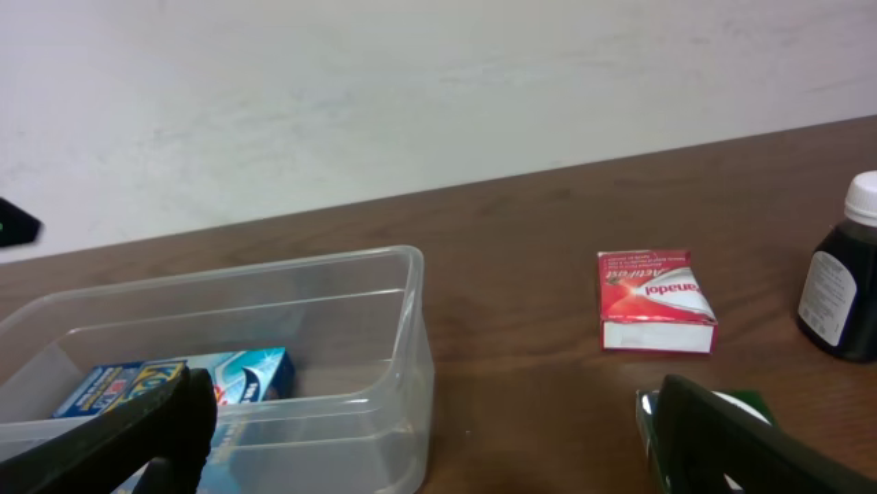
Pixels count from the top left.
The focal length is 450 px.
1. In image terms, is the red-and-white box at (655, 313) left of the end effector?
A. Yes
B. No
B.
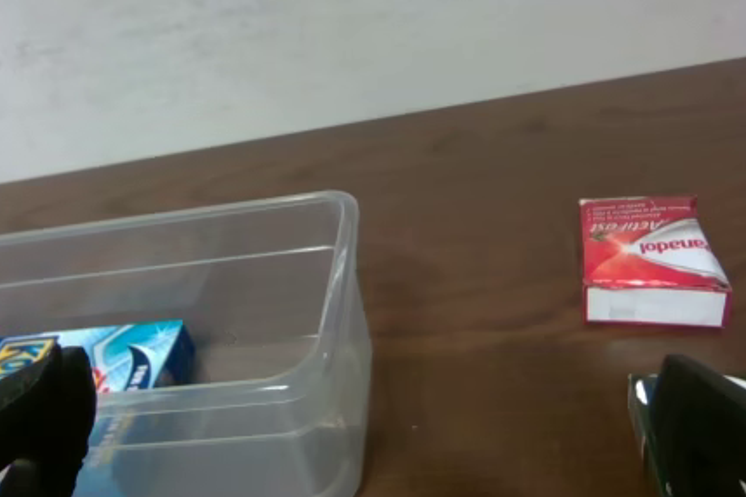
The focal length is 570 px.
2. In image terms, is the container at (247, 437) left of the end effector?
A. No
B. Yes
B.
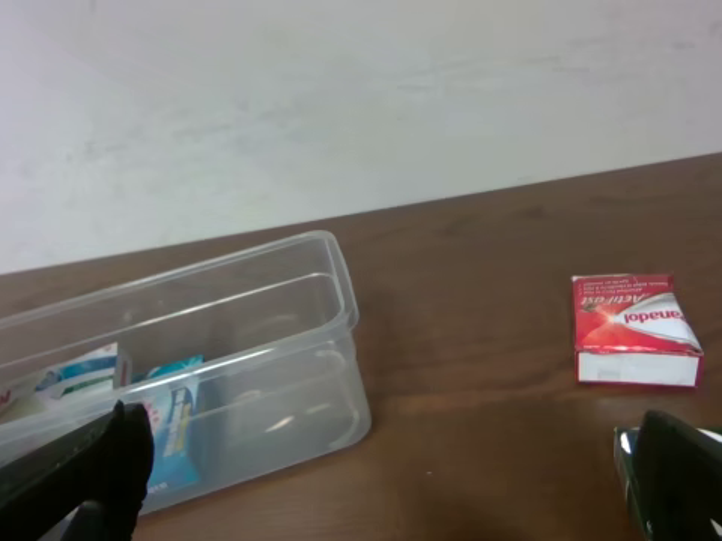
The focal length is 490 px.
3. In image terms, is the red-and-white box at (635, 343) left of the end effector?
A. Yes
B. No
B.
